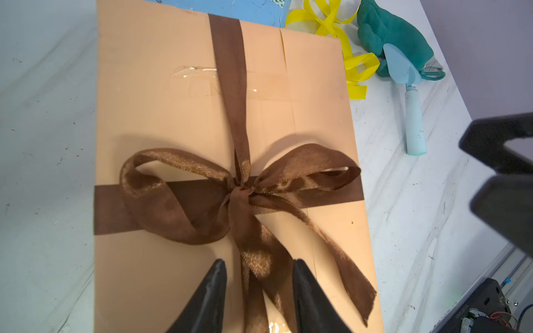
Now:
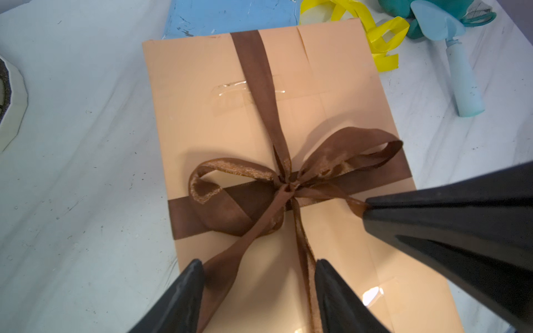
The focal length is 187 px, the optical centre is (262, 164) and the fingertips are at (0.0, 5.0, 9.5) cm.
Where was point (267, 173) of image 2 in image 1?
[221, 173]
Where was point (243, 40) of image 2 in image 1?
[221, 25]
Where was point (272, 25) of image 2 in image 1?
[255, 21]
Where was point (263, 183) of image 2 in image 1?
[216, 184]
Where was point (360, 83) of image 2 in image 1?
[330, 102]
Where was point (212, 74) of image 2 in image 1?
[178, 51]
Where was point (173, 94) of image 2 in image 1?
[124, 61]
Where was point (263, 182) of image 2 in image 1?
[215, 182]
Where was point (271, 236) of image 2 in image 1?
[214, 243]
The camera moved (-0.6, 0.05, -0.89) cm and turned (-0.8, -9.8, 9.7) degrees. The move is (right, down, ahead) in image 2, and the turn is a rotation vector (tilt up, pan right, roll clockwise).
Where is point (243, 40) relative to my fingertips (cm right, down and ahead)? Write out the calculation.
Same point in image 1: (221, 25)
Lens distortion: small, but non-square pixels can throw off triangulation
Depth: about 13.0 cm
Right of the camera: about -1.3 cm
Down from the camera: about -8.1 cm
From the fingertips = (right, down, depth) - fingertips = (-1.3, -8.1, 13.0) - (0.0, 5.0, 9.5) = (-1.3, -13.1, 3.5) cm
If I closed now, would that point be between the fingertips? no
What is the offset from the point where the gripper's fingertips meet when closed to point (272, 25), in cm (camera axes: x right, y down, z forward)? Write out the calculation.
Same point in image 1: (255, 21)
Lens distortion: small
Without the rotation = (255, 21) rotated by (0.8, 9.8, -9.7) degrees = (263, 18)
Parallax in x = 263 - 272 = -9 px, too small to triangulate
Depth: about 19.6 cm
Right of the camera: about 1.1 cm
Down from the camera: about -13.7 cm
From the fingertips = (right, down, depth) - fingertips = (1.1, -13.7, 19.6) - (0.0, 5.0, 9.5) = (1.1, -18.7, 10.1) cm
If I closed now, would that point be between the fingertips? no
